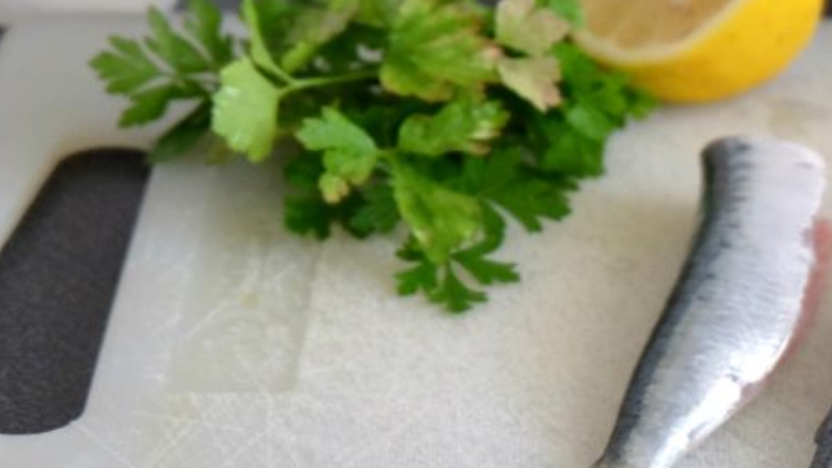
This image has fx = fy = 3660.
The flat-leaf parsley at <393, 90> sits 75.9 cm from the camera.
